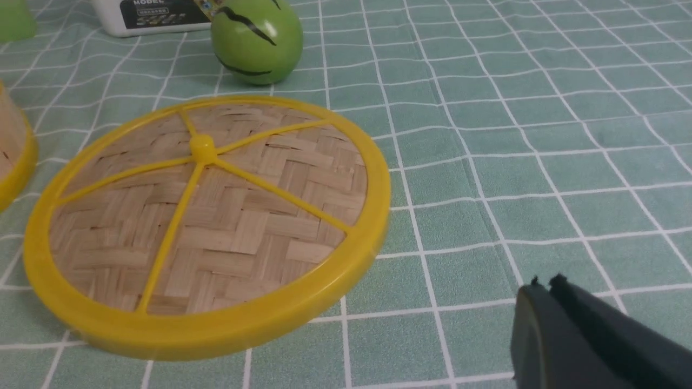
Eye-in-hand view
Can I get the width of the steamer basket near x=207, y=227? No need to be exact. roughly 21 centimeters
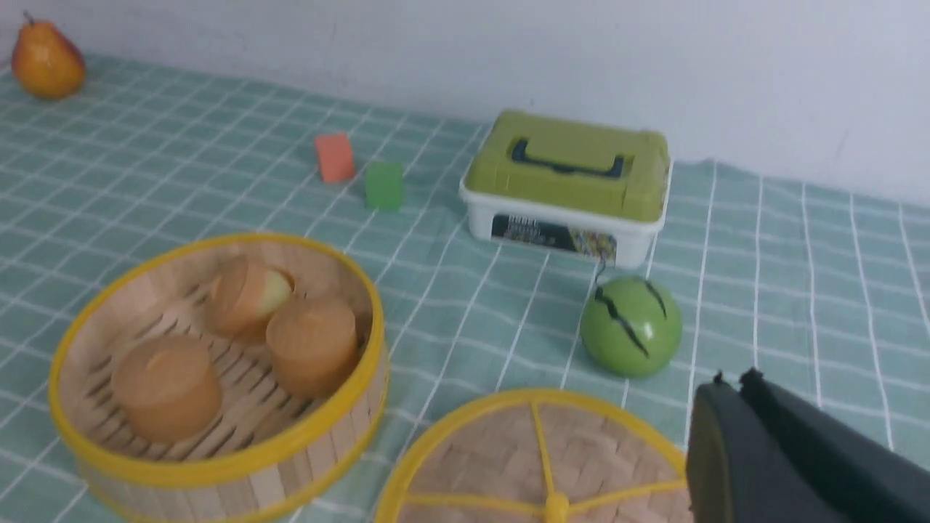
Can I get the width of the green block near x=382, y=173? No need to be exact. roughly 4 centimeters
